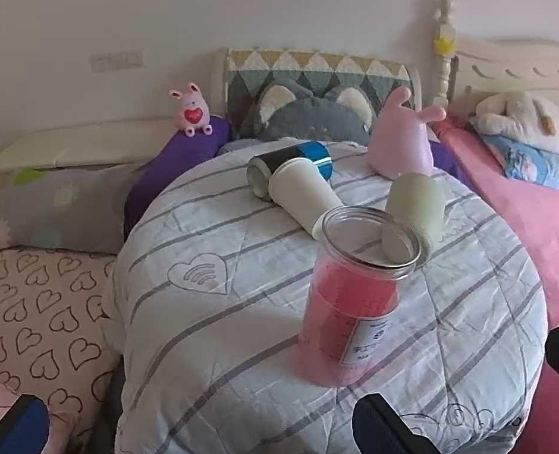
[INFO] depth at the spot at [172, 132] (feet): 5
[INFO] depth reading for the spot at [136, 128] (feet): 5
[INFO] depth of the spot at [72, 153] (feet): 4
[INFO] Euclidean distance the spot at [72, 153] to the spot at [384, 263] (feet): 5
